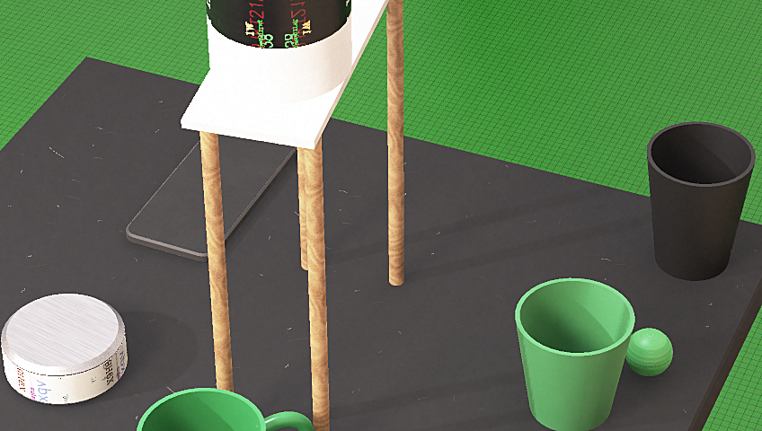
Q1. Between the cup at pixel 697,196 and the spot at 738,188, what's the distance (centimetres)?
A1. 3 cm

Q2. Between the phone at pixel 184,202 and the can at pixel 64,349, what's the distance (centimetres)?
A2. 21 cm

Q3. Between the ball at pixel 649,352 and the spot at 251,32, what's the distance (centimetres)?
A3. 40 cm

